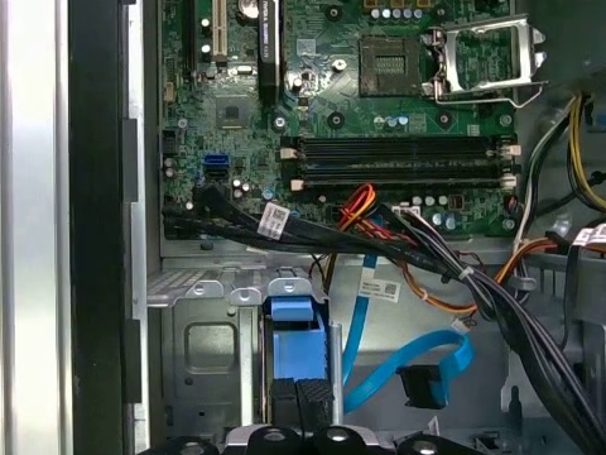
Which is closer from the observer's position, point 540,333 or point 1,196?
point 540,333

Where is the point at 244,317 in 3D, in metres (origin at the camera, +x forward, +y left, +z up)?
(0.204, 0.024, -0.037)

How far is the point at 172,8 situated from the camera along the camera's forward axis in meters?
0.333

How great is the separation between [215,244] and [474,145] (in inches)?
7.45

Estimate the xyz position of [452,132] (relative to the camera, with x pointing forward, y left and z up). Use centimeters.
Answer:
(35.2, -10.3, 6.6)

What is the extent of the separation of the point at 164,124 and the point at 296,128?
9.0 centimetres

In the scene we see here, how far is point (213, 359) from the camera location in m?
0.353

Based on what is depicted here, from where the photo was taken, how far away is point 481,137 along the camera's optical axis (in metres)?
0.347

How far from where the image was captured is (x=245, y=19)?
13.14 inches

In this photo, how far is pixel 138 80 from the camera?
0.611 ft

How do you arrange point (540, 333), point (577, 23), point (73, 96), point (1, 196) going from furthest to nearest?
point (1, 196)
point (577, 23)
point (540, 333)
point (73, 96)

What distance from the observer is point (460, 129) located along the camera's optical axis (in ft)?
1.156

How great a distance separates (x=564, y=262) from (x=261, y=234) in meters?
0.174

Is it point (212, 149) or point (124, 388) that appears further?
point (212, 149)

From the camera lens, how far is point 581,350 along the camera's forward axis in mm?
368

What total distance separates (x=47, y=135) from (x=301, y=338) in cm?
25.5

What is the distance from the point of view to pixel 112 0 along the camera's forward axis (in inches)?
6.98

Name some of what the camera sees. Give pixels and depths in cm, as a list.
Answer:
- motherboard (369, 52): 34.4 cm
